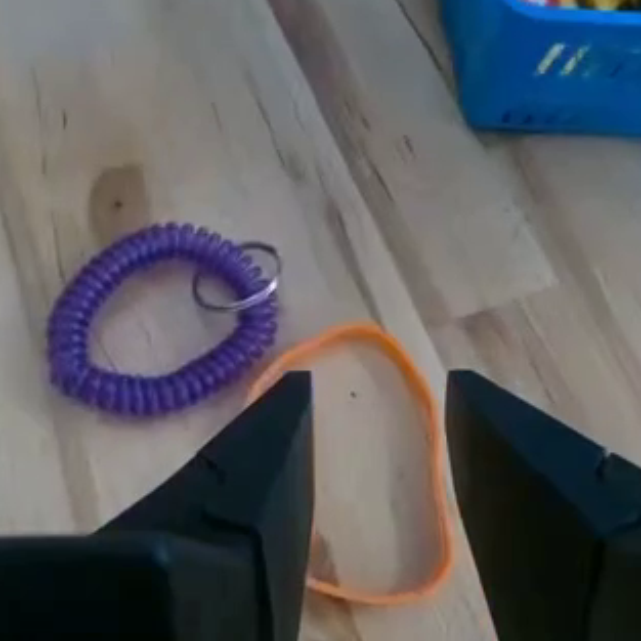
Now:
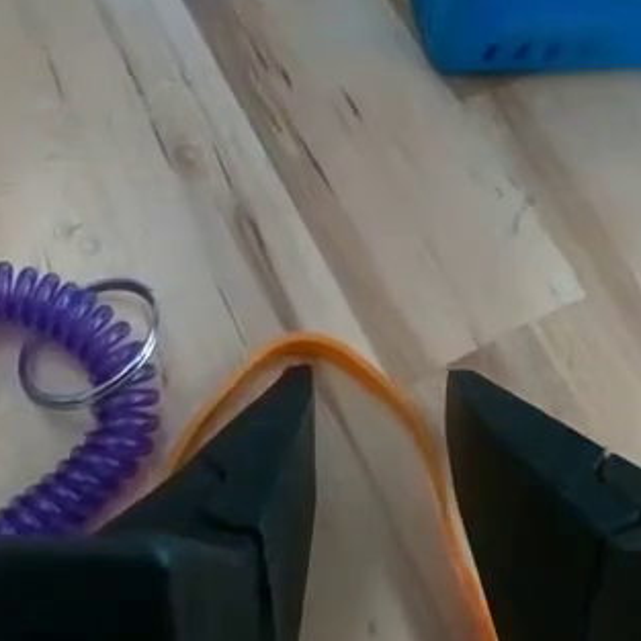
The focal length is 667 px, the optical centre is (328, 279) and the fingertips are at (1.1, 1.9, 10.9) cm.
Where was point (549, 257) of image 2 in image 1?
[536, 255]
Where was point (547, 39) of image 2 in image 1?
[545, 112]
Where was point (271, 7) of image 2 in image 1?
[359, 77]
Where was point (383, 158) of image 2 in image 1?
[428, 181]
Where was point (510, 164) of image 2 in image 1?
[516, 193]
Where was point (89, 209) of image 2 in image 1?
[234, 198]
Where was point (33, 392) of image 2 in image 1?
[200, 300]
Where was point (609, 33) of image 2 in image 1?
[588, 111]
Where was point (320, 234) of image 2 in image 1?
[382, 225]
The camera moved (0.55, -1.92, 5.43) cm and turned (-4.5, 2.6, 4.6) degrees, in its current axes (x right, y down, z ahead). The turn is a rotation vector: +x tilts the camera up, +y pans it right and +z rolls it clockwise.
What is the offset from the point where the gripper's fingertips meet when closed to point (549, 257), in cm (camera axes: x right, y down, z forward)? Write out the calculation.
In image 1: (536, 255)
Lens distortion: small
Corrected for the turn = (536, 255) rotated by (4.5, -2.6, -4.6) degrees = (500, 188)
Disparity in y = 188 − 257 = -69 px
Pixels from centre = 188 − 279 = -91 px
Depth = (focal length × move down − pixels from centre × move ahead) ÷ disparity = (667 × (-1.92) − (-91) × 5.43) ÷ (-69) = (-1280.64 − (-494.13)) ÷ (-69) = -786.51 ÷ (-69) = 11.4 cm
Right of the camera = (x − centre x) × depth ÷ focal length = (549 − 328) × 11.4 ÷ 667 = 3.8 cm
Down from the camera = (y − centre y) × depth ÷ focal length = (257 − 279) × 11.4 ÷ 667 = -0.4 cm
From the fingertips = (right, down, depth) − fingertips = (3.8, -0.4, 11.4) − (1.1, 1.9, 10.9) = (2.7, -2.3, 0.5) cm
Between the fingers? no
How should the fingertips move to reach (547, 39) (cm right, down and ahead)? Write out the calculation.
In image 1: (545, 112)
Lens distortion: small
Corrected for the turn = (545, 112) rotated by (4.5, -2.6, -4.6) degrees = (501, 42)
Disparity in x = 501 − 547 = -46 px
Pixels from centre = 501 − 328 = 173 px
Depth = (focal length × move right − pixels from centre × move ahead) ÷ disparity = (667 × 0.55 − 173 × 5.43) ÷ (-46) = (366.85 − 939.39) ÷ (-46) = -572.54 ÷ (-46) = 12.4 cm
Right of the camera = (x − centre x) × depth ÷ focal length = (547 − 328) × 12.4 ÷ 667 = 4.1 cm
Down from the camera = (y − centre y) × depth ÷ focal length = (39 − 279) × 12.4 ÷ 667 = -4.5 cm
From the fingertips = (right, down, depth) − fingertips = (4.1, -4.5, 12.4) − (1.1, 1.9, 10.9) = (3.0, -6.4, 1.5) cm
Between the fingers? no
